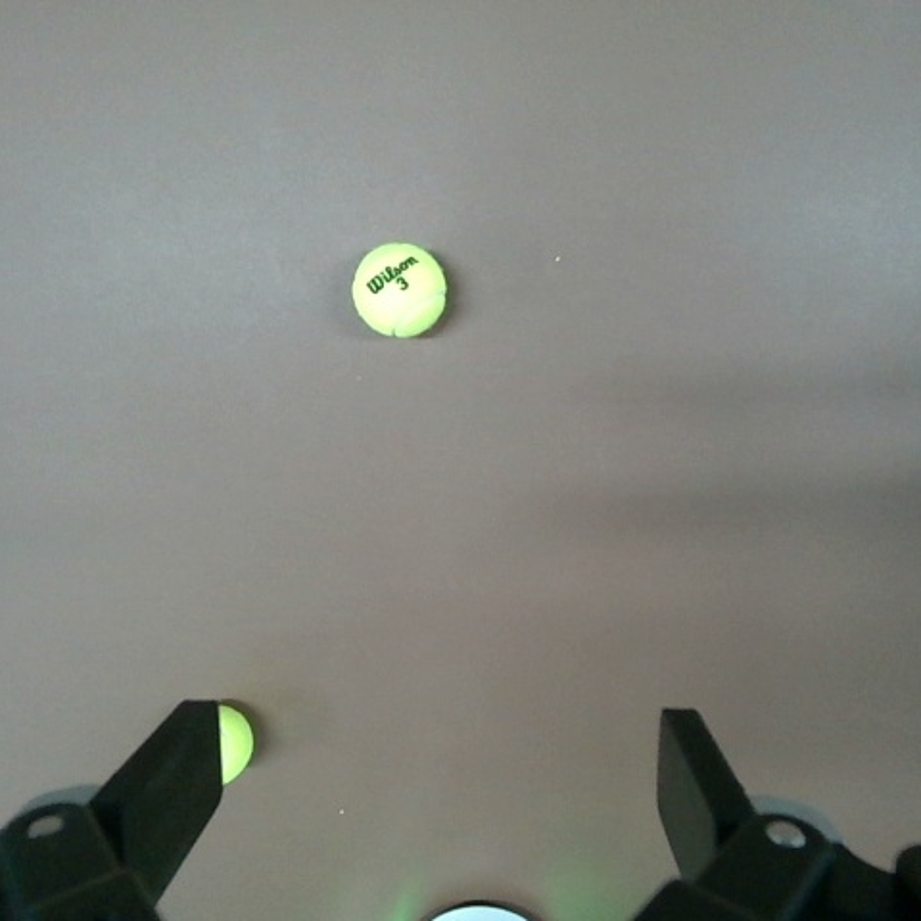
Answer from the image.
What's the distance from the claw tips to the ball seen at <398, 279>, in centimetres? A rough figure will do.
Around 41cm.
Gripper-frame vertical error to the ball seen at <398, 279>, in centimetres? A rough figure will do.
16cm up.
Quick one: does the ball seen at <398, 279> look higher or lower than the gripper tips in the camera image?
Higher.
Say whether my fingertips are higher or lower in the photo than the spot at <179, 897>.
Higher.
